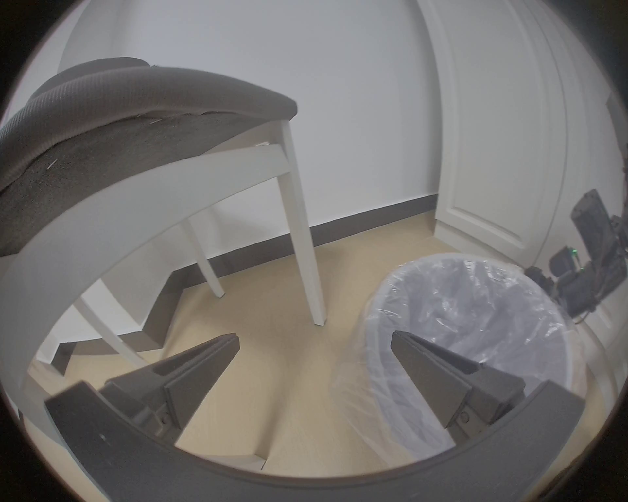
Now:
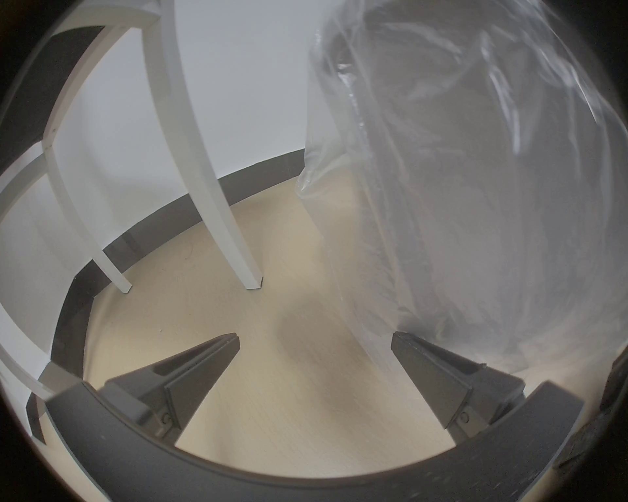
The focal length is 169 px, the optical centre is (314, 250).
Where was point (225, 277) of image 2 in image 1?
[302, 311]
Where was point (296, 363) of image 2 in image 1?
[335, 376]
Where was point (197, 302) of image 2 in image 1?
[280, 323]
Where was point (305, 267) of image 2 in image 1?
[355, 319]
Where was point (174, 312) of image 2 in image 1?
[263, 325]
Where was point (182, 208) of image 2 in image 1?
[273, 246]
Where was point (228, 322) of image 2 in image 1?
[297, 345]
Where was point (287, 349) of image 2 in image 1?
[332, 367]
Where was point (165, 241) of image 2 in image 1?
[255, 266]
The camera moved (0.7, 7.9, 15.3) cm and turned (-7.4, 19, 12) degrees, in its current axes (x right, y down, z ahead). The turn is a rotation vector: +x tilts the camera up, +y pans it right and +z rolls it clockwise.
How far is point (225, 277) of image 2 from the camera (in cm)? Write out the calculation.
Same point in image 1: (302, 311)
Lens distortion: too large to triangulate
Depth ≈ 27.3 cm
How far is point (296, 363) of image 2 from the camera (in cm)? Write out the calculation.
Same point in image 1: (335, 376)
Lens distortion: too large to triangulate
Depth ≈ 16.6 cm
